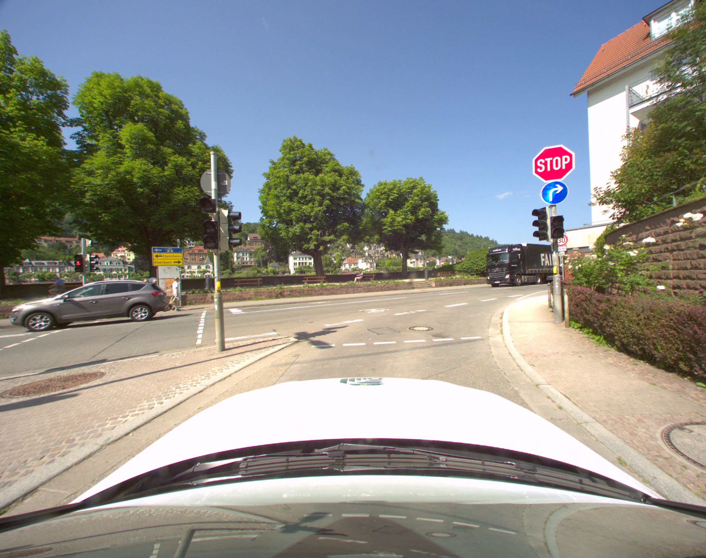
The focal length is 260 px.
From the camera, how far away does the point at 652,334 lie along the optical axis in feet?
11.4

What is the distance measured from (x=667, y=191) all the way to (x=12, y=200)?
28.4m

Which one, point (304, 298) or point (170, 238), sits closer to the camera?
point (304, 298)

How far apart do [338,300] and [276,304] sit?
3.93m

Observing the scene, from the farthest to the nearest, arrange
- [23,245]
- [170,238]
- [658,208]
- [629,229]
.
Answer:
1. [170,238]
2. [23,245]
3. [629,229]
4. [658,208]

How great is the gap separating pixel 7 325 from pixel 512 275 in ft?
102

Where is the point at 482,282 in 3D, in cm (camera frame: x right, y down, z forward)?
(1464, 58, 3094)

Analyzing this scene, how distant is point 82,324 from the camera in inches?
429

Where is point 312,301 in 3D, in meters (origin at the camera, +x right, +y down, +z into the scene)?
(-3.02, 1.56, 17.34)

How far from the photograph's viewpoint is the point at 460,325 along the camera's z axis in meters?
7.69

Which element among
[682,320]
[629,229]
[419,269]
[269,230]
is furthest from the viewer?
[419,269]

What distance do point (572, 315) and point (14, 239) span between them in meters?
28.0

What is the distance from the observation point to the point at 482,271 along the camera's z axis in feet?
105

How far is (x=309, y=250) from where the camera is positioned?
26.4 metres

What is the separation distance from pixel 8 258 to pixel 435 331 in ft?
87.5

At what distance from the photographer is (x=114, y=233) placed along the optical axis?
1717 centimetres

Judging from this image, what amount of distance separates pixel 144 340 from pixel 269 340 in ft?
11.5

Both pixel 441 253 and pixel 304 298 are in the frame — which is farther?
pixel 441 253

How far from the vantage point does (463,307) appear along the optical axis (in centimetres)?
1139

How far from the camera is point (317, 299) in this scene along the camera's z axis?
18.0m

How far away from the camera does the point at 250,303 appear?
16266mm

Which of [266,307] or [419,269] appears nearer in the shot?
[266,307]

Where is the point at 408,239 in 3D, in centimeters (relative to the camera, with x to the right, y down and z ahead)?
(655, -474, 3387)
